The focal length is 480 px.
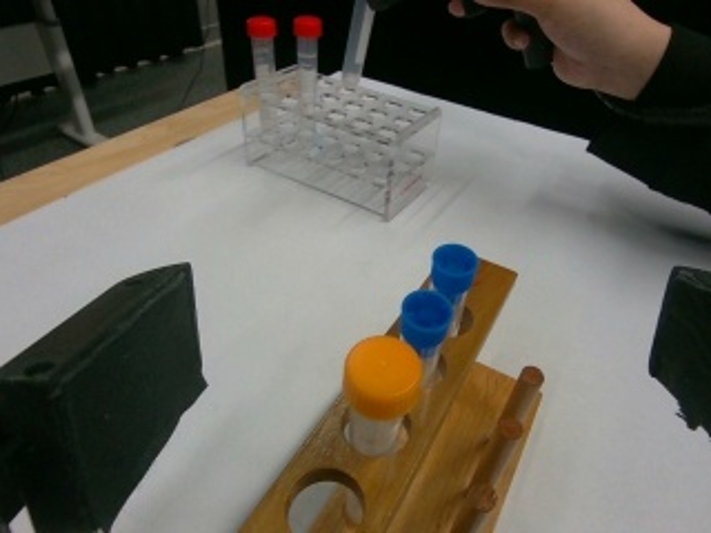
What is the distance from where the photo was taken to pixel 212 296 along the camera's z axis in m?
0.32

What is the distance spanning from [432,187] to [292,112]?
14.1cm

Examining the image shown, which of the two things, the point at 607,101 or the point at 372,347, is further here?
the point at 607,101

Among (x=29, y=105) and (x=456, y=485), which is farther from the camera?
(x=29, y=105)

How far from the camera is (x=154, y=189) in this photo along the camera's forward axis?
0.42m

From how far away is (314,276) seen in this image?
0.34m

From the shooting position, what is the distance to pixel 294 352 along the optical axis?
292 millimetres

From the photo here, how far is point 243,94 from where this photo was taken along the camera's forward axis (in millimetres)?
420

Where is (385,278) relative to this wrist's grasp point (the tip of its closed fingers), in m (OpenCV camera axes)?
(0.006, 0.001, 0.232)

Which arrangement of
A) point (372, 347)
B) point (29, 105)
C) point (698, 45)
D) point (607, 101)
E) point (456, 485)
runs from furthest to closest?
point (29, 105) > point (607, 101) > point (698, 45) > point (456, 485) > point (372, 347)

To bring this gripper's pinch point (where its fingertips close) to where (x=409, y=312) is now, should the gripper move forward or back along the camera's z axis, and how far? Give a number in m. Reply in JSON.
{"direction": "forward", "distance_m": 0.040}

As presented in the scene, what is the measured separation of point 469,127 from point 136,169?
0.35 m

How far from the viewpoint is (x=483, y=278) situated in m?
0.22

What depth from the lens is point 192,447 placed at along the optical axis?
24.4 cm

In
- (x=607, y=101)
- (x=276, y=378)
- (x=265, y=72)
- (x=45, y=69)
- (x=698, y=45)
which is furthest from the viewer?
(x=45, y=69)

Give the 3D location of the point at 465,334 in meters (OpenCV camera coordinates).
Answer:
(0.044, 0.027, 0.192)

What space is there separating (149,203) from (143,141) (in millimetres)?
162

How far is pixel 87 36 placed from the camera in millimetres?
2118

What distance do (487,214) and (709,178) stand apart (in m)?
0.16

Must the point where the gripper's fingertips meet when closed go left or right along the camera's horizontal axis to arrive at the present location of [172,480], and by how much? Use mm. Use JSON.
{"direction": "left", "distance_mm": 101}

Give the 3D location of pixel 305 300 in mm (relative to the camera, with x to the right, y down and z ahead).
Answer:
(-33, 23, 325)

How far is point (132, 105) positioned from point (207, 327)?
206.3 cm

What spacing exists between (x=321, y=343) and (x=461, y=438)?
4.08 inches

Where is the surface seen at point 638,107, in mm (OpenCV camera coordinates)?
(205, -115, 337)

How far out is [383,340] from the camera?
13.4 centimetres

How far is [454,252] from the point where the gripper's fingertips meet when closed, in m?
0.07

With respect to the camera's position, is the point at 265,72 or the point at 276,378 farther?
the point at 265,72
